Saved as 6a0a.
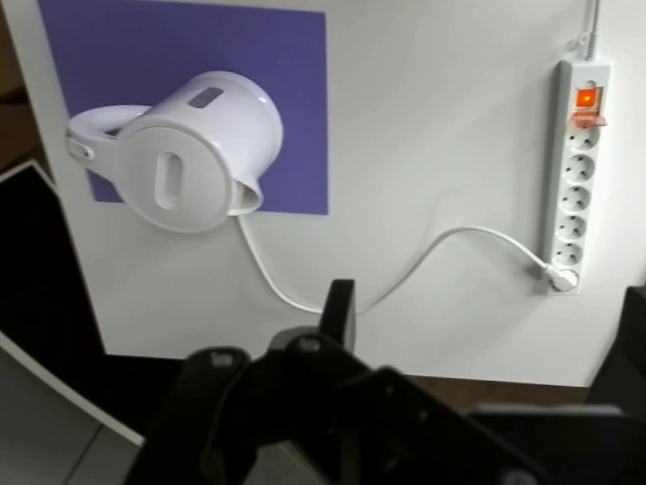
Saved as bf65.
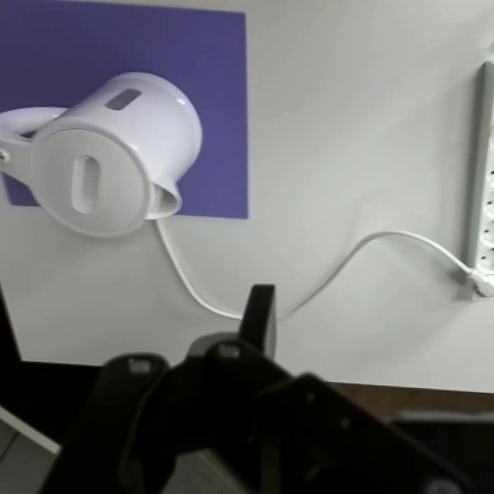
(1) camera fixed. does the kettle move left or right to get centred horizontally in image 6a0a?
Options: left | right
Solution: right
